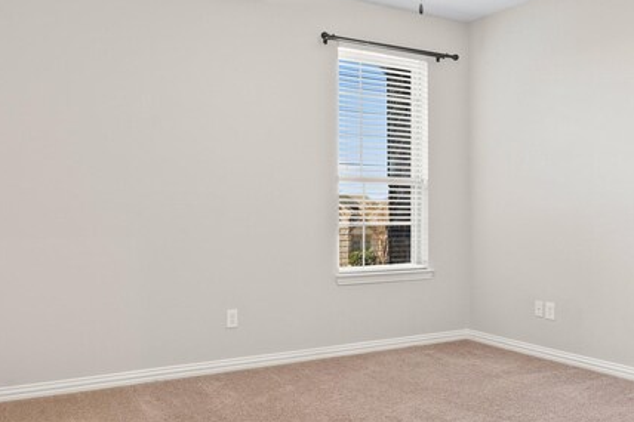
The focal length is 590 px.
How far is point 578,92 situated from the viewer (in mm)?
4152

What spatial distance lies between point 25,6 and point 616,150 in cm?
373

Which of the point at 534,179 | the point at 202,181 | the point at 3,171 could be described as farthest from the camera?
the point at 534,179

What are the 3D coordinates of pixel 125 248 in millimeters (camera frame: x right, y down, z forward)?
(-1170, 226, 3523)

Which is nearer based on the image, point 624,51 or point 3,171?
point 3,171

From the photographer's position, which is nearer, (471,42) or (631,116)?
(631,116)

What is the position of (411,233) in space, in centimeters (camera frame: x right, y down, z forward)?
(76, 18, 481)

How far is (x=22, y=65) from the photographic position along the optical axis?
3266mm

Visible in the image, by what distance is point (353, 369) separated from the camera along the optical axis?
3.89 meters

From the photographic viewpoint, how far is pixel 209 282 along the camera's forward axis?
12.4 ft

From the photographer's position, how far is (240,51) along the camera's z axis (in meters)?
3.94

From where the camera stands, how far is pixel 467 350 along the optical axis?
14.8 feet

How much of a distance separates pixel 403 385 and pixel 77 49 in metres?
2.78

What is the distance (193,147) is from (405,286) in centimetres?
200

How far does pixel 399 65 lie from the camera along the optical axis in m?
4.71

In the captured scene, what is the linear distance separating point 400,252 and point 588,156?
5.01ft

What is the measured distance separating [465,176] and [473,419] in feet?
8.09

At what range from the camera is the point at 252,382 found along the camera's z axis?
3562 mm

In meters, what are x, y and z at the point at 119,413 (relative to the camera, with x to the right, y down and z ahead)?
(-1.02, 1.05, 2.96)

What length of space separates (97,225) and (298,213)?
1.37 m

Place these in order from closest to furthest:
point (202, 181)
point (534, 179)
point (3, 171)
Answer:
1. point (3, 171)
2. point (202, 181)
3. point (534, 179)

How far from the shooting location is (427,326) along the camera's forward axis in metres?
4.75
